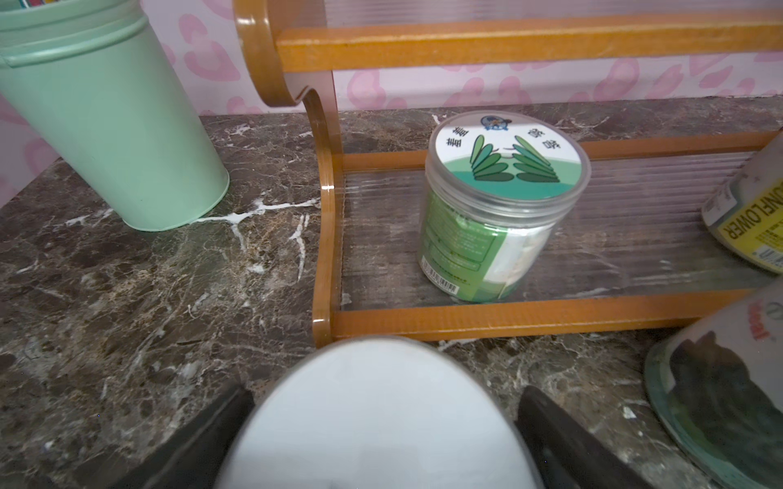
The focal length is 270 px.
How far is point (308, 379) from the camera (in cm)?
8.1
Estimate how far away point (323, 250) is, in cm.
18.8
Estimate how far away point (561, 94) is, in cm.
39.6
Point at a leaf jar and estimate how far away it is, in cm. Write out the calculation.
Position in the image: (507, 170)
Endpoints: (426, 157), (545, 242)
Size in the image = sqrt((545 - 426)^2 + (242 - 157)^2) = 146 px
Physical size: about 7.7 cm
Depth = focal length * physical size / size in the image = 270 * 7.7 / 146 = 14.2 cm
